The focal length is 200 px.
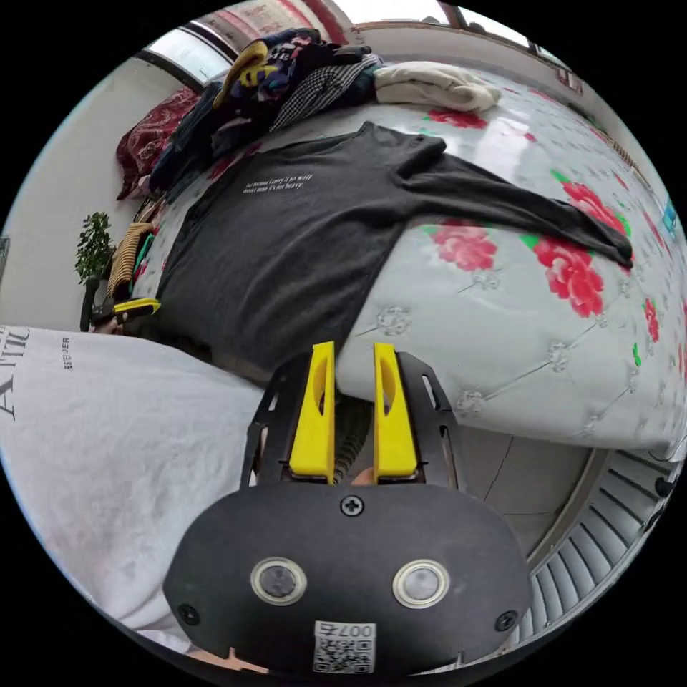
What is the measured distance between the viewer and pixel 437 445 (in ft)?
0.201

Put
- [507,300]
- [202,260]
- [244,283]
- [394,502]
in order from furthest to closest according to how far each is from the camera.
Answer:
[202,260], [244,283], [507,300], [394,502]

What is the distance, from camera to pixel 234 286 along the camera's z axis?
26.1 cm

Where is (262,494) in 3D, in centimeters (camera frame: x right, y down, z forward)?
(-2.2, 4.1, 4.5)

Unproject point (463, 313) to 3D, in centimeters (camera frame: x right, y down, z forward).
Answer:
(11.5, -3.3, 16.8)

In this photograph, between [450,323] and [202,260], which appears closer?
[450,323]

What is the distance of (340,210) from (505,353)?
250 mm

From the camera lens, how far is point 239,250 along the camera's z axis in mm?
274

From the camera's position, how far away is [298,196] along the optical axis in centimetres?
25.4

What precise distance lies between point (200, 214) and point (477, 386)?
0.657 meters

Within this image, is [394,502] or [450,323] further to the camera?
[450,323]

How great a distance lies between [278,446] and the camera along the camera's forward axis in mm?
64

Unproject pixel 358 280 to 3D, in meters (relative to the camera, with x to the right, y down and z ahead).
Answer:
(0.018, -0.070, 0.201)

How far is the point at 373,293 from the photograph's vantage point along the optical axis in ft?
0.652

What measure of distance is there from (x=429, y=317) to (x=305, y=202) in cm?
23.9

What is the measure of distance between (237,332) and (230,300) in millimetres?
53

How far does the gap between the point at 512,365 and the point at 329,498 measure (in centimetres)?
19.2

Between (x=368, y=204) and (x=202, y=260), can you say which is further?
(x=202, y=260)

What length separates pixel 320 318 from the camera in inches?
8.10

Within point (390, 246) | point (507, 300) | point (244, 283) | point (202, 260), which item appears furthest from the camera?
point (202, 260)

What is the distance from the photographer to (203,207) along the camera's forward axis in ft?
1.207

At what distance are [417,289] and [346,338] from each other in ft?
0.282

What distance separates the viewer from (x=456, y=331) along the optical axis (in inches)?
6.58
